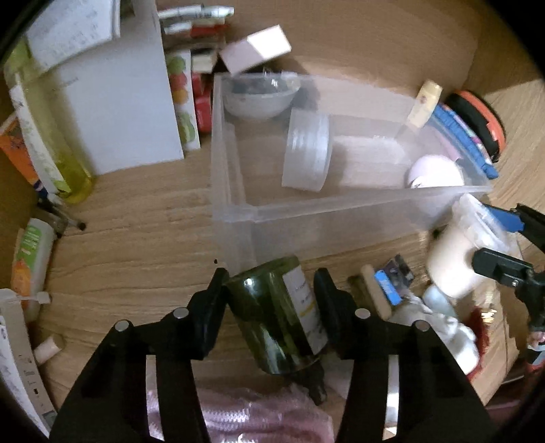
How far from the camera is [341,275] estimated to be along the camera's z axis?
0.487 feet

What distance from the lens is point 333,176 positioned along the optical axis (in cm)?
20.2

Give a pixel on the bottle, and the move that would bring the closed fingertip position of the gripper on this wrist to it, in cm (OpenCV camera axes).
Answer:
(273,317), offset (0.0, 0.7, -4.6)

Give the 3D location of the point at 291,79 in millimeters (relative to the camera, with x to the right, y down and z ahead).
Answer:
(18, -136, 168)

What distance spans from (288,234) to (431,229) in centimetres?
17.9

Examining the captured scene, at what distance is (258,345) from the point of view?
86 millimetres

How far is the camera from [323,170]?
14.1cm

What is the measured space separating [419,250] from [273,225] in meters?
0.17

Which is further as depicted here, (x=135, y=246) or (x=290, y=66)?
(x=290, y=66)

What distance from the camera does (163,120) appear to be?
0.16 meters

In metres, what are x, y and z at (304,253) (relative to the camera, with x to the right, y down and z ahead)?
(0.020, 0.021, 0.132)

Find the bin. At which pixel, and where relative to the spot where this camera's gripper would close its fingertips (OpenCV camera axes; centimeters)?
(341, 208), offset (2.9, -4.0, -4.5)

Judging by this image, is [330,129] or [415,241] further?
[415,241]

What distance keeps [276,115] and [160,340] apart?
0.22 m

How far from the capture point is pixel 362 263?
0.15 m

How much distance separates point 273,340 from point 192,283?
0.08m

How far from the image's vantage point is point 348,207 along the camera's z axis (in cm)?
8.7

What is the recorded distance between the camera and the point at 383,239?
0.512ft

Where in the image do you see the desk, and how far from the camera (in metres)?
(143, 218), 0.157 metres

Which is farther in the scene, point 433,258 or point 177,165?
point 177,165
